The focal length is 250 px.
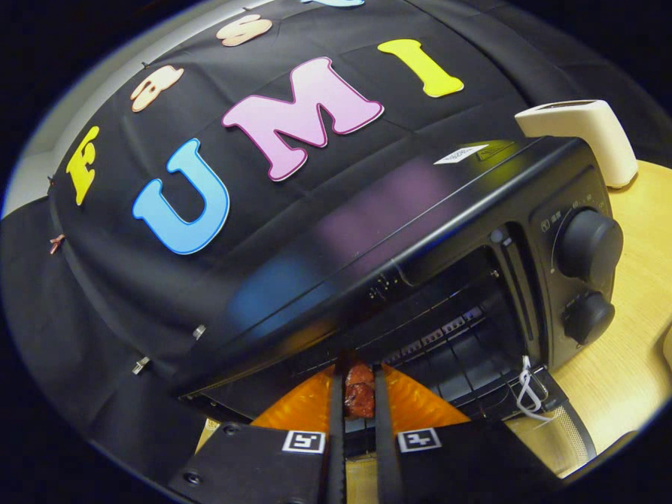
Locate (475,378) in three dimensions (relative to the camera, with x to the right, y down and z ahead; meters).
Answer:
(0.115, 0.120, 0.155)

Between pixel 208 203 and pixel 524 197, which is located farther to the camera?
pixel 208 203

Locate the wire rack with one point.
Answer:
(460, 355)

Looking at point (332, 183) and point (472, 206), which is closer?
point (472, 206)

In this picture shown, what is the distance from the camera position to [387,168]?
1.933 ft

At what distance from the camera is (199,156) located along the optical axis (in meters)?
0.57

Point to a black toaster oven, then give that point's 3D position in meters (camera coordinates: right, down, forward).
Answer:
(392,235), at (0.023, -0.008, 0.100)

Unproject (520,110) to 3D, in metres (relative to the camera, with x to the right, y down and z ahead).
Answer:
(0.606, -0.579, 0.516)

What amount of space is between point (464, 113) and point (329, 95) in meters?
0.39

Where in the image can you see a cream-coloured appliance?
(582, 134)

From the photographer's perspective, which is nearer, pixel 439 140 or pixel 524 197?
pixel 524 197

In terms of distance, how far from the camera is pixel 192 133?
21.75 inches

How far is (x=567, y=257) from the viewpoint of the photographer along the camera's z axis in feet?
0.24

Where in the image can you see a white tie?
(527, 389)

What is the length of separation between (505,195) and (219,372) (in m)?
0.17

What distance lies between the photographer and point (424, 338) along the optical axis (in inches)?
8.38

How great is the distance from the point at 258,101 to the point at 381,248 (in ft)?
2.27

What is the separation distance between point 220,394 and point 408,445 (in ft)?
0.58

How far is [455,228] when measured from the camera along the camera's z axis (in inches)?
2.98

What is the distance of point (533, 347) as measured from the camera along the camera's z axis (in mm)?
106

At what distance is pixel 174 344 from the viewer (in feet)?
2.20

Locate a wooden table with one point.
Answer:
(649,287)
